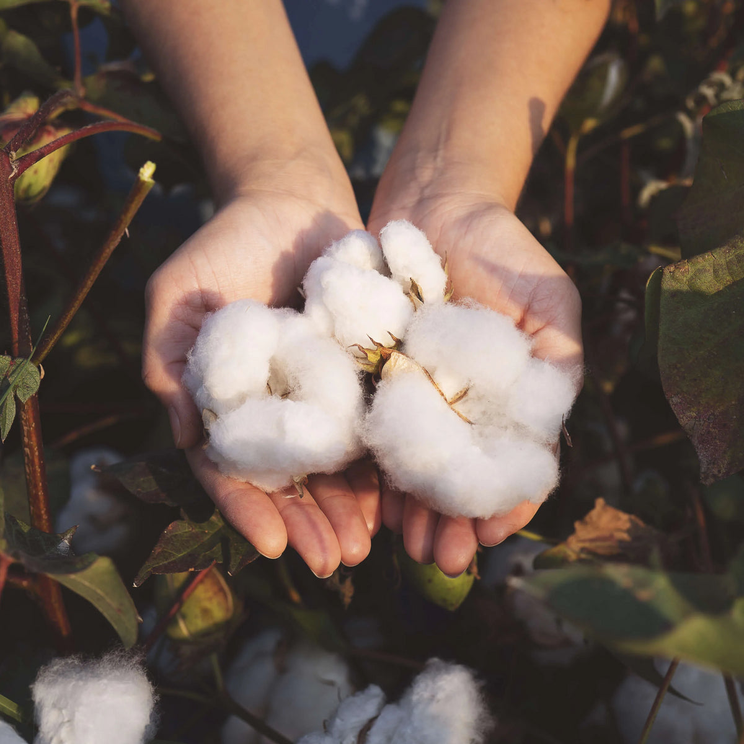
From the camera, how far is the cotton seed pod at [196, 606]?
A) 1092 millimeters
B) 399 millimeters
C) 660 millimeters
-> B)
Does the plant branch at [98, 260] lie farther from the camera than the point at [232, 85]?
A) No
B) Yes
-> A)
Depth reading at the white cotton fiber at [451, 454]?
A) 385 millimeters
B) 644 millimeters
-> A)
Give me the range from the camera to the point at [330, 439].
A) 244 millimeters
B) 624 millimeters
C) 390 millimeters
D) 998 millimeters
-> C)
What's the range from the camera to the point at [485, 40]?
A) 511 millimeters
B) 363 millimeters
C) 259 millimeters
-> A)
760 millimeters: is the point at [504, 460] farther than that from the camera?
A) No
B) Yes
-> A)
